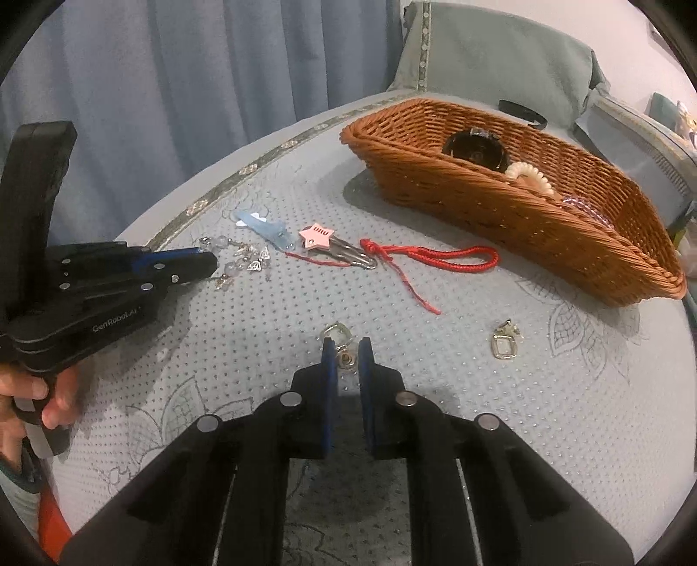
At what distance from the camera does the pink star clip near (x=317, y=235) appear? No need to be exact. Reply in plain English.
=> The distance between the lens and the pink star clip near (x=317, y=235) is 18 cm.
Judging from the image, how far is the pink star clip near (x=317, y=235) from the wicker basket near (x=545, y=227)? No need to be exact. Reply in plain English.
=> The distance separating the pink star clip near (x=317, y=235) and the wicker basket near (x=545, y=227) is roughly 15 cm.
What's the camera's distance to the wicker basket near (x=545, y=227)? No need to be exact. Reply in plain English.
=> From where the picture was taken, the wicker basket near (x=545, y=227) is about 13 cm away.
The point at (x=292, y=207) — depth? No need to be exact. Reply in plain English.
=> The distance from the camera to the point at (x=292, y=207) is 22 cm.
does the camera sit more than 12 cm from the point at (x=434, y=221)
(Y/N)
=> Y
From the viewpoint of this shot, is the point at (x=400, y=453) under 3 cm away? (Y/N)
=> N
